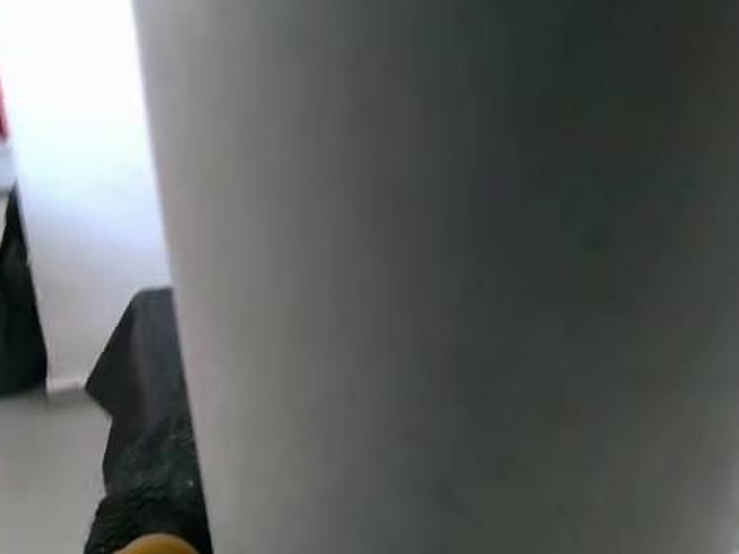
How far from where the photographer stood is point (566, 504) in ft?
0.185

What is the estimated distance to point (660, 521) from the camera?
0.191 ft

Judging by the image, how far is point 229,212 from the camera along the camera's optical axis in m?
0.051

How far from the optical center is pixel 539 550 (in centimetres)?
5.8

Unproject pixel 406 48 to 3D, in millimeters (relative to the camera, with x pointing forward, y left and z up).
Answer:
(42, -2, 15)

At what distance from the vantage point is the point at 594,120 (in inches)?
1.72

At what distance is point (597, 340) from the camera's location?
0.050 meters

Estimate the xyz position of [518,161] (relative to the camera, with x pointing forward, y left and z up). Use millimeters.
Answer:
(45, -10, 8)

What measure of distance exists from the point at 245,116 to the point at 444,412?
0.028 meters

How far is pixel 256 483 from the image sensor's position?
60 millimetres

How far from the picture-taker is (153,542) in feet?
0.207

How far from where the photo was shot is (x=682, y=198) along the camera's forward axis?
4.6 centimetres

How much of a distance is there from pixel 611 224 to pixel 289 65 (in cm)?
2.5

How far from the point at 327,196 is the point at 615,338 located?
24 millimetres

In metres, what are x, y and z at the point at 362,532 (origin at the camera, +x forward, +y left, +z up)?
(0.058, 0.001, -0.023)

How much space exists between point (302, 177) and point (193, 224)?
0.013 m
